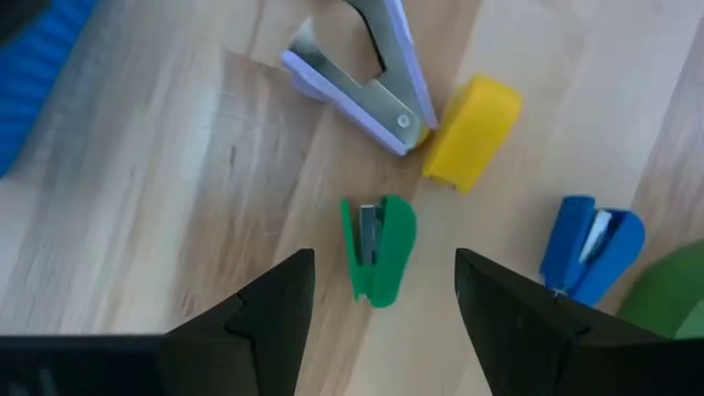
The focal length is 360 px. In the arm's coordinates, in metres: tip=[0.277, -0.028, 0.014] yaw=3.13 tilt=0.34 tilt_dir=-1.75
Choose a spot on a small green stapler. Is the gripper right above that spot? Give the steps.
Small green stapler: at (377, 248)
Where the gripper would land: (382, 257)
Gap right in the picture ≈ -0.001 m
Gap up in the picture ≈ 0.004 m
Picture right, in the arm's axes = (cos(yaw), sin(yaw)) = (cos(3.13), sin(3.13)) = (-1.000, 0.012)
Picture up, in the arm's axes = (-sin(yaw), cos(yaw)) = (-0.012, -1.000)
Move = gap right * picture right + gap up * picture up = -0.001 * (-1.000, 0.012) + 0.004 * (-0.012, -1.000) = (0.001, -0.004) m
New position = tip + move = (0.277, -0.028) + (0.001, -0.004) = (0.278, -0.032) m
Length of the move = sqrt(0.001^2 + (-0.004)^2) = 0.004 m
Lined up (within 0.02 m)? 0.004 < 0.02, so yes
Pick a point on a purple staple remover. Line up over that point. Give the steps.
Purple staple remover: at (383, 109)
Where the gripper would land: (382, 257)
Gap right in the picture ≈ 0.000 m
Gap up in the picture ≈ 0.050 m
Picture right, in the arm's axes = (cos(yaw), sin(yaw)) = (cos(3.13), sin(3.13)) = (-1.000, 0.012)
Picture up, in the arm's axes = (-sin(yaw), cos(yaw)) = (-0.012, -1.000)
Move = gap right * picture right + gap up * picture up = 0.000 * (-1.000, 0.012) + 0.050 * (-0.012, -1.000) = (-0.001, -0.050) m
New position = tip + move = (0.277, -0.028) + (-0.001, -0.050) = (0.276, -0.078) m
Length of the move = sqrt((-0.001)^2 + (-0.050)^2) = 0.050 m
Lined up before moving (within 0.02 m)? 0.050 >= 0.02, so no
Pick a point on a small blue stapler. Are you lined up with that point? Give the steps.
Small blue stapler: at (590, 248)
Where the gripper would land: (382, 257)
Gap right in the picture ≈ 0.078 m
Gap up in the picture ≈ 0.002 m
Picture right, in the arm's axes = (cos(yaw), sin(yaw)) = (cos(3.13), sin(3.13)) = (-1.000, 0.012)
Picture up, in the arm's axes = (-sin(yaw), cos(yaw)) = (-0.012, -1.000)
Move = gap right * picture right + gap up * picture up = 0.078 * (-1.000, 0.012) + 0.002 * (-0.012, -1.000) = (-0.078, -0.001) m
New position = tip + move = (0.277, -0.028) + (-0.078, -0.001) = (0.199, -0.029) m
Length of the move = sqrt((-0.078)^2 + (-0.001)^2) = 0.078 m
Lined up (within 0.02 m)? 0.078 >= 0.02, so no
